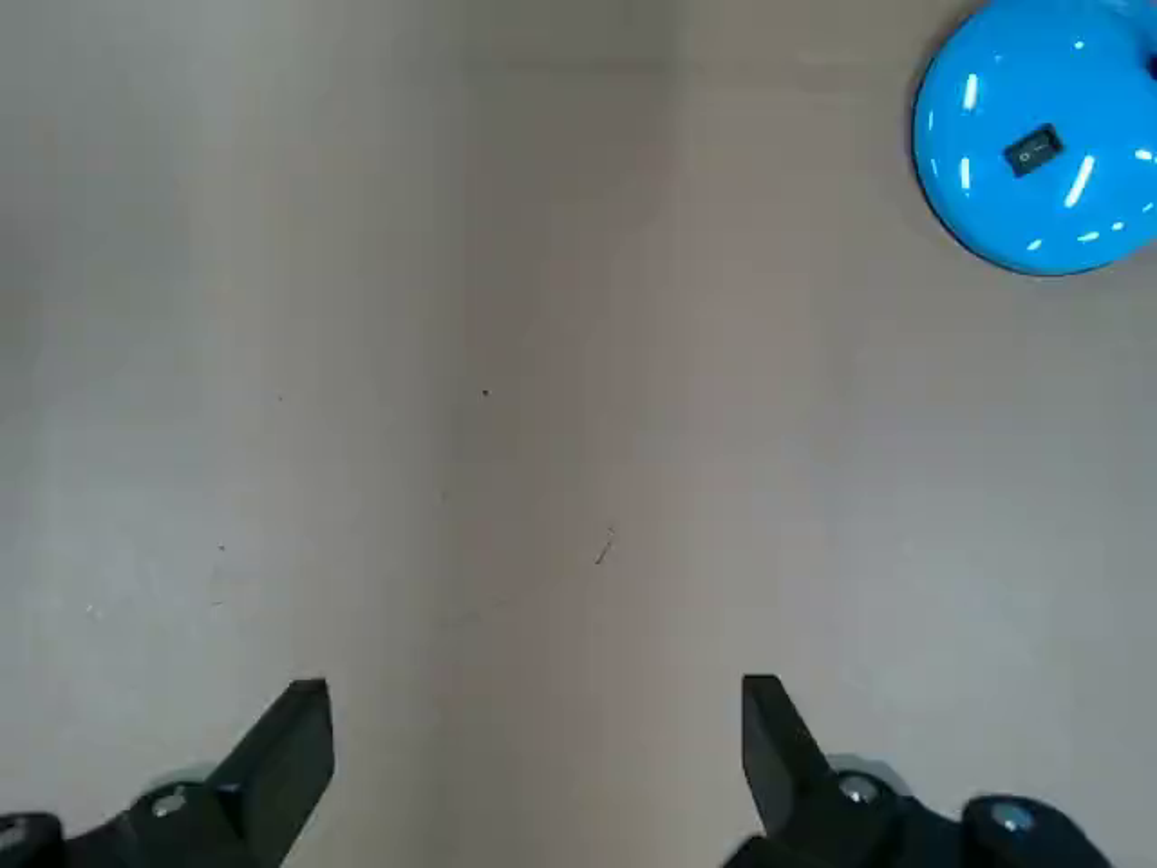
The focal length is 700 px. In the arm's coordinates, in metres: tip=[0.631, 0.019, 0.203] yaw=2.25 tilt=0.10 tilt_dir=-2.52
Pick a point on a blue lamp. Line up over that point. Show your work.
Blue lamp: at (1045, 136)
Spot straight below the gripper: (563, 540)
Offset right in the image ≈ 0.217 m
Offset up in the image ≈ 0.182 m
Image right, in the arm's axes = (cos(yaw), sin(yaw)) = (cos(2.25), sin(2.25)) = (-0.628, 0.778)
Image up, in the arm's axes = (-sin(yaw), cos(yaw)) = (-0.778, -0.628)
Move = offset right × image right + offset up × image up = 0.217 × (-0.628, 0.778) + 0.182 × (-0.778, -0.628) = (-0.278, 0.055) m
New position = tip + move = (0.631, 0.019) + (-0.278, 0.055) = (0.353, 0.074) m
Distance to move = √((-0.278)² + 0.055²) = 0.283 m
Lined up to begin with (within 0.02 m)? 0.283 ≥ 0.02, so no
